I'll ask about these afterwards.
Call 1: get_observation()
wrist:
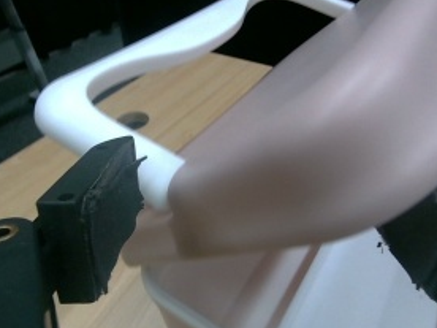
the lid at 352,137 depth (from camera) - 2.6 in
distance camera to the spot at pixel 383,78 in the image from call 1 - 2.6 in
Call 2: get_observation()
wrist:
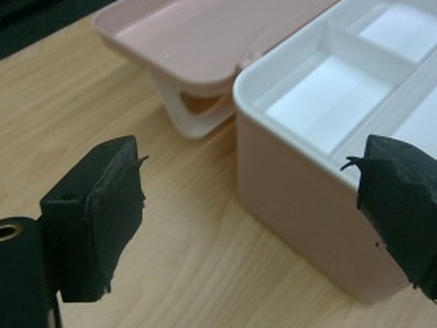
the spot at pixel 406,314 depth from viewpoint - 9.9 in
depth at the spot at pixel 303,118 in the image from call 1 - 2.6 in
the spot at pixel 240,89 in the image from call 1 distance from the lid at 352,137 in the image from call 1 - 20.2 in
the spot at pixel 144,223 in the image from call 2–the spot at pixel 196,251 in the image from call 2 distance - 2.1 in
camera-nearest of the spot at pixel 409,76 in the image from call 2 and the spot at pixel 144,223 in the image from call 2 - The spot at pixel 409,76 in the image from call 2
